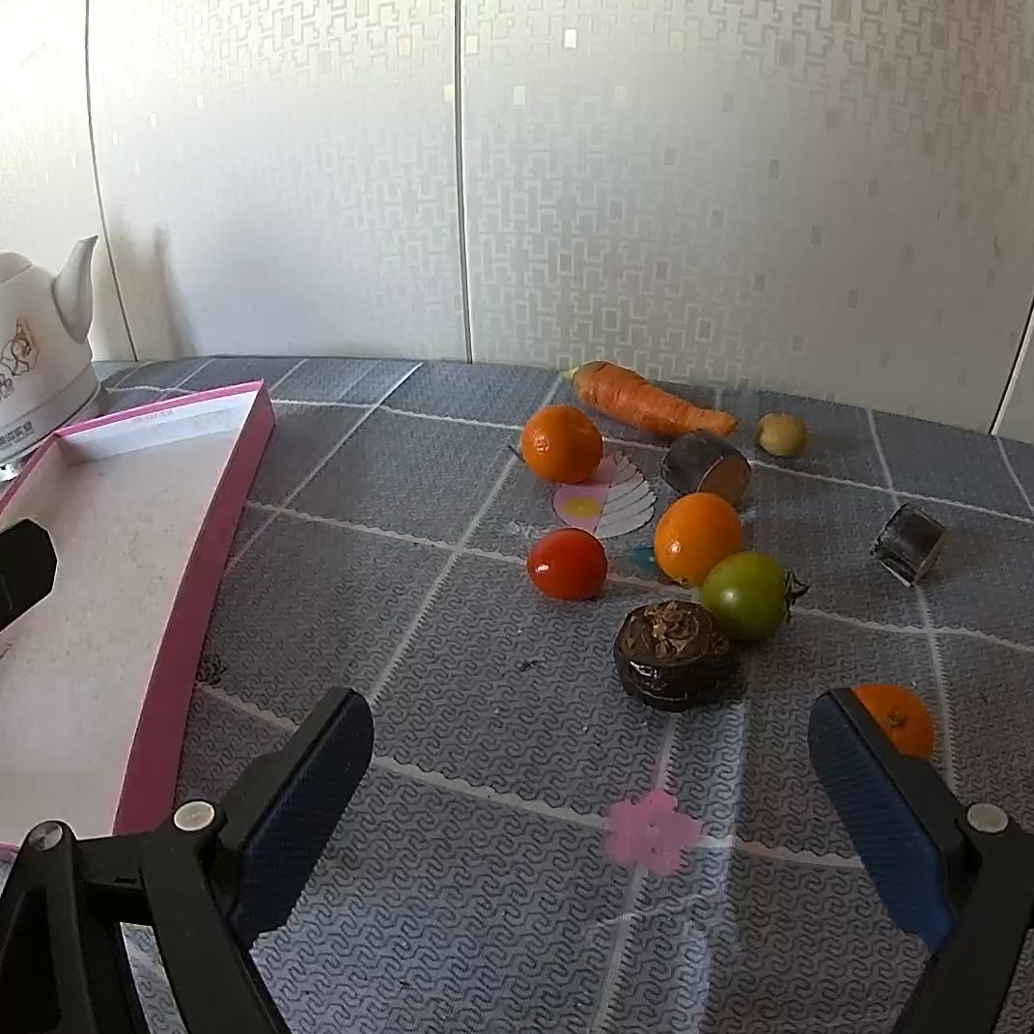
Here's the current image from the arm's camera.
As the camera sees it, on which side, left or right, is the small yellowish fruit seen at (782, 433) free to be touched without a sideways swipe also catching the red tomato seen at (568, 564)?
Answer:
right
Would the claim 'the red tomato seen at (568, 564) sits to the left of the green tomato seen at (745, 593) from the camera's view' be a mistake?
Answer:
no
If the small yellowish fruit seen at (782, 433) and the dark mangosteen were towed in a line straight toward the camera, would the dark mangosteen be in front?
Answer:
yes
